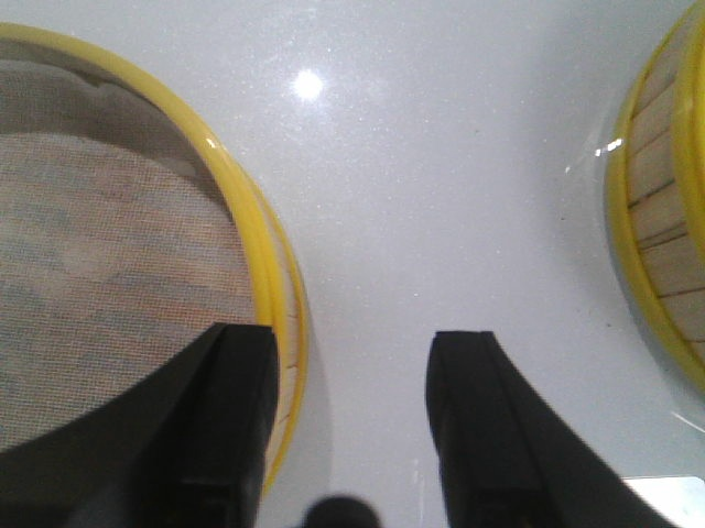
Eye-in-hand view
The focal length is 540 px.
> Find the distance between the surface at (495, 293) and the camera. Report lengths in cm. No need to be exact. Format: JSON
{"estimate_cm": 22}
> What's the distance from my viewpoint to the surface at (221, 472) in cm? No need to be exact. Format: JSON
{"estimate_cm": 7}
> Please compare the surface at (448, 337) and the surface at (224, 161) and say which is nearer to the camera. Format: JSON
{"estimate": "surface at (448, 337)"}
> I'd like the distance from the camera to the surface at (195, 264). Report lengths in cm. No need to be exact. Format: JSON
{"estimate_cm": 21}
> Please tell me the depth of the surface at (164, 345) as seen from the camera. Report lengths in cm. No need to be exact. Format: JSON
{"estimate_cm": 21}
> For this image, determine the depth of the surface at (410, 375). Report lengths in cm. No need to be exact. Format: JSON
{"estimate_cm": 22}
